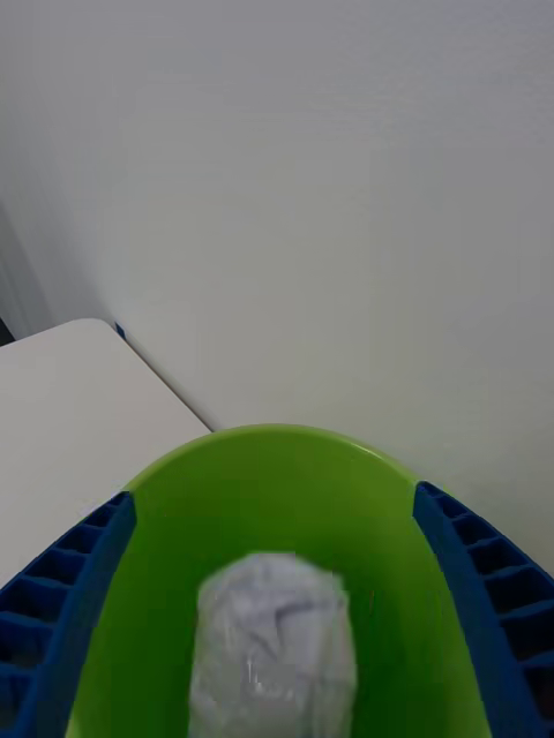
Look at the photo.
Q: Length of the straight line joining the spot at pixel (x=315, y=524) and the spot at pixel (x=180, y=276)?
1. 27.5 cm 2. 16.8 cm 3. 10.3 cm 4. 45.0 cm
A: 1
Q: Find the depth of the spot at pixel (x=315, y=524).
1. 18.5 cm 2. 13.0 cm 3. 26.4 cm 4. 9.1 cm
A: 3
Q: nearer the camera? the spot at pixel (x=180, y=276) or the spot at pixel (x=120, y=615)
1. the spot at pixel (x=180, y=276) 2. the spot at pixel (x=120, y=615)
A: 2
